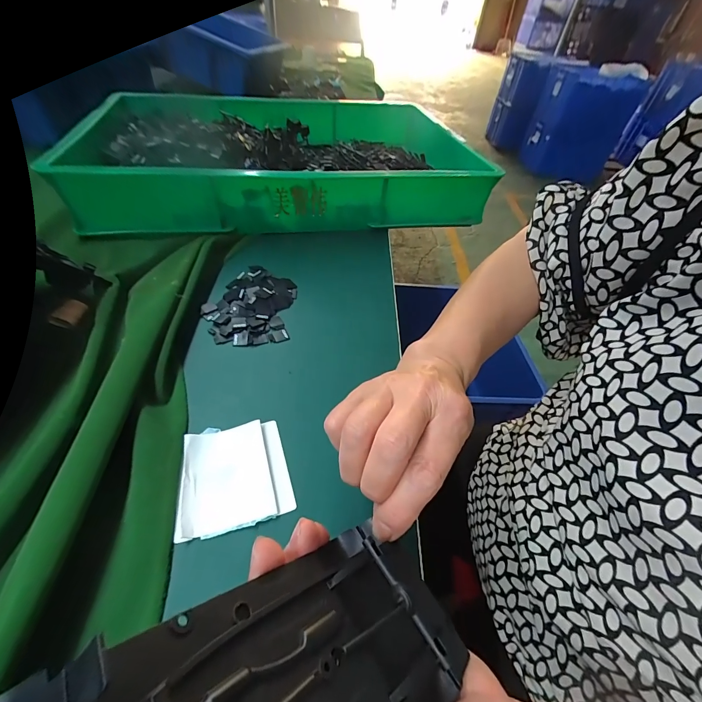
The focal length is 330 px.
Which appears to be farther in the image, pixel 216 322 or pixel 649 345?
pixel 216 322

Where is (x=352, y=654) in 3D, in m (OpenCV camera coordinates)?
(0.000, 0.106, 0.116)

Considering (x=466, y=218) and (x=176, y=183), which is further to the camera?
(x=466, y=218)

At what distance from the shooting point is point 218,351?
30.4cm

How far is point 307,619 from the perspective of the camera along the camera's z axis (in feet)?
0.385

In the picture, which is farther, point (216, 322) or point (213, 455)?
point (216, 322)

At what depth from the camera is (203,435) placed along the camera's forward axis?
244 millimetres

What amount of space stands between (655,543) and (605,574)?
4.3 cm

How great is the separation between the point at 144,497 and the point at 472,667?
202 mm

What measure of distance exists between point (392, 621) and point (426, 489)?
5.3cm

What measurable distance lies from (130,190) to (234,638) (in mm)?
434

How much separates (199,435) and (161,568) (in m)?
0.082

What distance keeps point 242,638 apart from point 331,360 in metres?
0.232

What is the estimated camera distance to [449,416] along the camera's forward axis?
0.176 m

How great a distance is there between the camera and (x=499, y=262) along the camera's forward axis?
1.027ft

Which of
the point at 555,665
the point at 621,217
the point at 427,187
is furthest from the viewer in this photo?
the point at 427,187

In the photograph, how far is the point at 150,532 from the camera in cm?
19.9

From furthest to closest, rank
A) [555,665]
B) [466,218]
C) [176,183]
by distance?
[466,218], [176,183], [555,665]

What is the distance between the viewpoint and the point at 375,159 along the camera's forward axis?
554mm

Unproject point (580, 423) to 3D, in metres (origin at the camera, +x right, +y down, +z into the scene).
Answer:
(0.155, 0.049, 0.225)

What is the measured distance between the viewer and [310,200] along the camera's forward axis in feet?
1.380

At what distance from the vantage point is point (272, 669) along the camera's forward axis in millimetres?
99

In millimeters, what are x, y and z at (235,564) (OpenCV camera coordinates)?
(-70, 129, 200)
